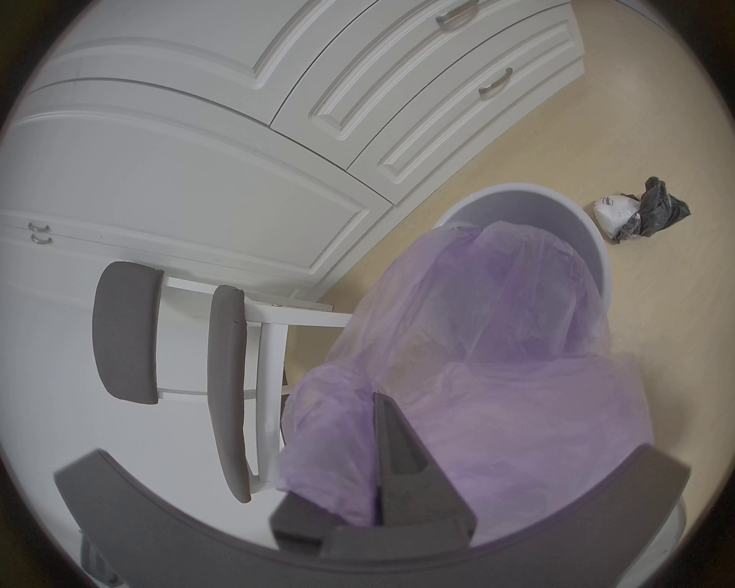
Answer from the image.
- viewer distance to the surface at (504, 169): 38.8 cm
- real distance the surface at (477, 215) to the surface at (504, 169): 31.7 cm
- closest to lens, the surface at (319, 341) or the surface at (237, 213): the surface at (237, 213)
- the surface at (297, 369) depth: 94.9 cm
